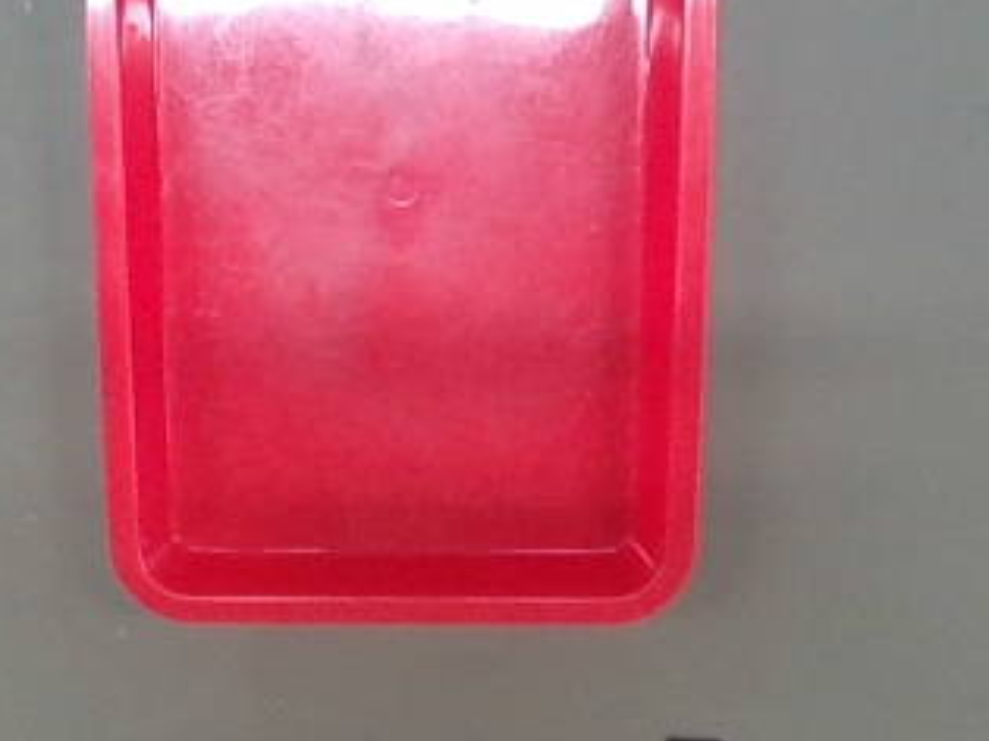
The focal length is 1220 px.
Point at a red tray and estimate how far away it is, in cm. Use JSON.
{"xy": [400, 89], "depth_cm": 53.9}
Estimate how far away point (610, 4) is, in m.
0.530
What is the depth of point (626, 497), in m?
0.566
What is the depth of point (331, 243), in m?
0.551
